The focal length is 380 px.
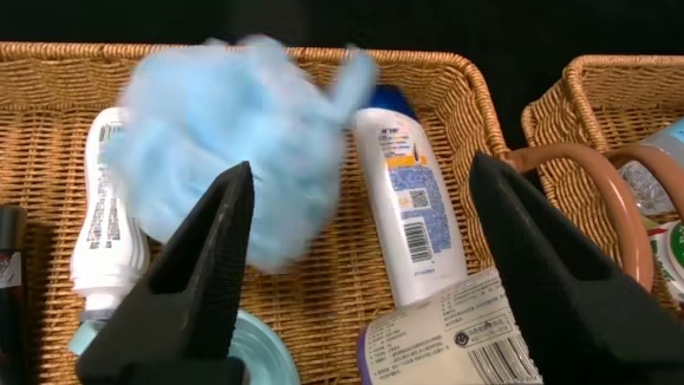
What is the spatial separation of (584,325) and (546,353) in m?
0.019

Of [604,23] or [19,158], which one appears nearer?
[19,158]

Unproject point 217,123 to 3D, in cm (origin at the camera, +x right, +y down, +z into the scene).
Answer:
(-6.1, -3.4, 18.4)

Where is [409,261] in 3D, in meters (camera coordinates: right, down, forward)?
(0.044, 0.045, 0.252)

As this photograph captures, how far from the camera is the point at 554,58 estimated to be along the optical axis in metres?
0.378

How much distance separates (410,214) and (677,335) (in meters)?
0.196

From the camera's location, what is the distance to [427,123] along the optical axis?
1.062 feet

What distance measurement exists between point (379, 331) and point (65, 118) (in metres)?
0.266

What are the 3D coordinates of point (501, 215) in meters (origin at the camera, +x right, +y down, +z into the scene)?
(0.043, 0.006, 0.105)

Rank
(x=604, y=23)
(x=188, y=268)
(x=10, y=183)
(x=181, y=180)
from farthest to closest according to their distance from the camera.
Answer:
1. (x=604, y=23)
2. (x=10, y=183)
3. (x=181, y=180)
4. (x=188, y=268)

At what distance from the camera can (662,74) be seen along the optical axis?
13.84 inches

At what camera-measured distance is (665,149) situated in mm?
297

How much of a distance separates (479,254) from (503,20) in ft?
0.812

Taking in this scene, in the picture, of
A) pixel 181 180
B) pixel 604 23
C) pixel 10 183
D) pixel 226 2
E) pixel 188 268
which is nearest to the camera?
pixel 188 268

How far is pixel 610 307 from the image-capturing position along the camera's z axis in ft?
0.237

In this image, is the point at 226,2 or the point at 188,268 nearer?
the point at 188,268

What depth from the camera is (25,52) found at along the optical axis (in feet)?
0.734

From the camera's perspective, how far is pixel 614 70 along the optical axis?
0.339 m

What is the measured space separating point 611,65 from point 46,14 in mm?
477

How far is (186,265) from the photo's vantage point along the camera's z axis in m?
0.085

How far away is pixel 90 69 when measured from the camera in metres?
0.239

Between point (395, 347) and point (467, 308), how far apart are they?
0.149ft

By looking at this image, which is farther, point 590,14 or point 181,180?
point 590,14
